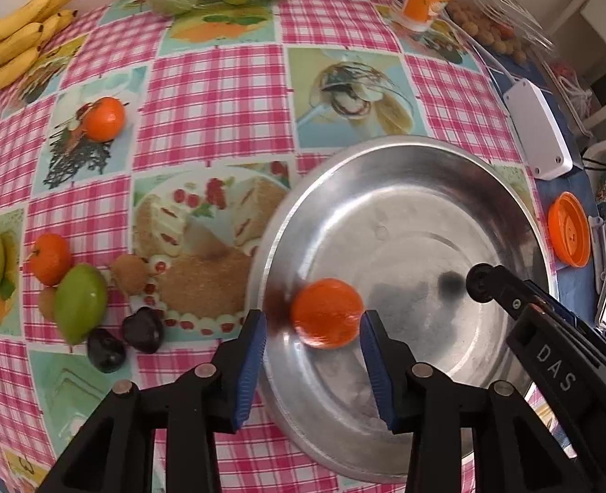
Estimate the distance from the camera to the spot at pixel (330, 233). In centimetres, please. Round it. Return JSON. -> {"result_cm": 18}
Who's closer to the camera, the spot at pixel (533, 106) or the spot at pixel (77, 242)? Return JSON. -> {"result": "spot at pixel (77, 242)"}
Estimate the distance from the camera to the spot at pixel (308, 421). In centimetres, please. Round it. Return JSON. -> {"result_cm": 14}
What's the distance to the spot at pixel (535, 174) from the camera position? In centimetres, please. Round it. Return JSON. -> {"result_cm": 22}
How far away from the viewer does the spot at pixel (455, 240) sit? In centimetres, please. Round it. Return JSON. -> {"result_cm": 19}
